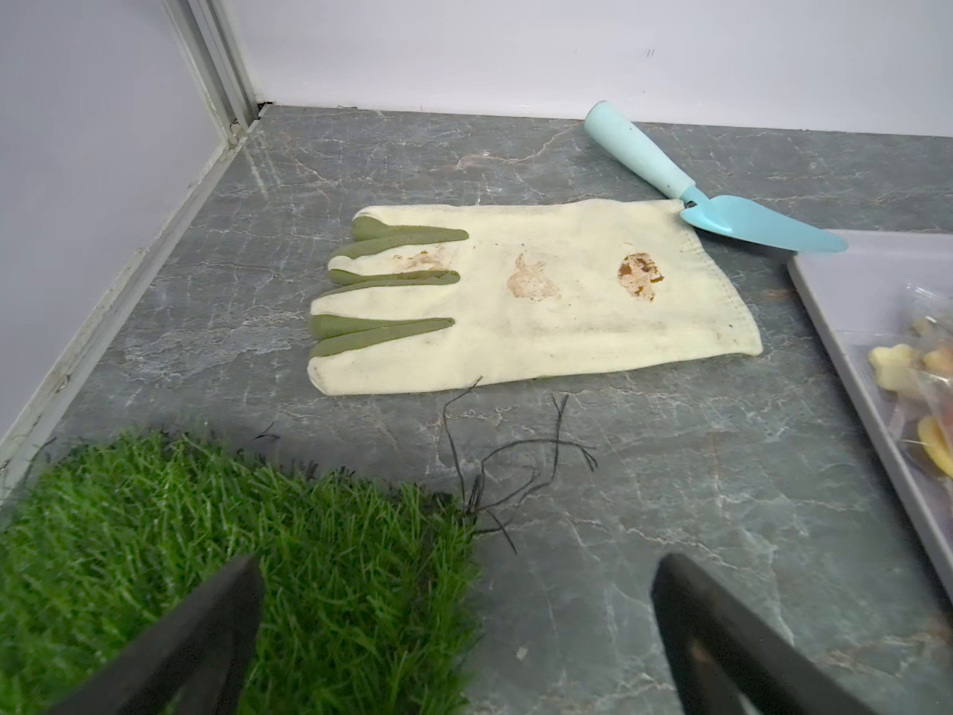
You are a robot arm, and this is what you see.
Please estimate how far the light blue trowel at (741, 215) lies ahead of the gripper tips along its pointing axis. 23 cm.
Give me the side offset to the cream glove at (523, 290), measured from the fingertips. Right 5 cm.
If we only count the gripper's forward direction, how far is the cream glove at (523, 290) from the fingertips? 18 cm.
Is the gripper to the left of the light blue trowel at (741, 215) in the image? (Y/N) Y.
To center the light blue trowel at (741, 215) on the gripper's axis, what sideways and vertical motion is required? Right 21 cm, then up 4 cm.
